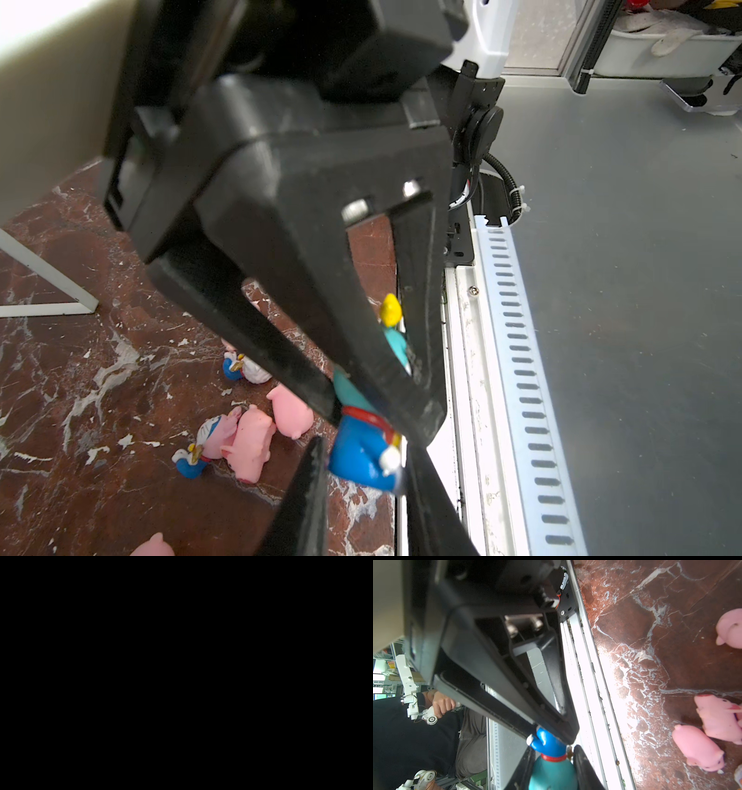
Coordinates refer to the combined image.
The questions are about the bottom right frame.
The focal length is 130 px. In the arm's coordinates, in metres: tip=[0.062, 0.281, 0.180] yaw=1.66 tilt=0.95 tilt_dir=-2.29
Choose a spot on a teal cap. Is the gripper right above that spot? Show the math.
Teal cap: pixel (552, 772)
Spot straight below the gripper: (623, 720)
Error right in the picture ≈ 0.015 m (measured parallel to the ground, though from here the point appears left of the landing spot)
Error up in the picture ≈ -0.004 m
Picture right, in the arm's axes = (cos(yaw), sin(yaw)) = (cos(1.66), sin(1.66)) = (-0.089, 0.996)
Picture up, in the arm's axes = (-sin(yaw), cos(yaw)) = (-0.996, -0.089)
Move = error right × picture right + error up × picture up = 0.015 × (-0.089, 0.996) + (-0.004) × (-0.996, -0.089) = (0.003, 0.015) m
New position = tip + move = (0.062, 0.281) + (0.003, 0.015) = (0.065, 0.296) m
Distance to move = √(0.003² + 0.015²) = 0.015 m
Lined up (within 0.02 m)? 0.015 < 0.02, so yes
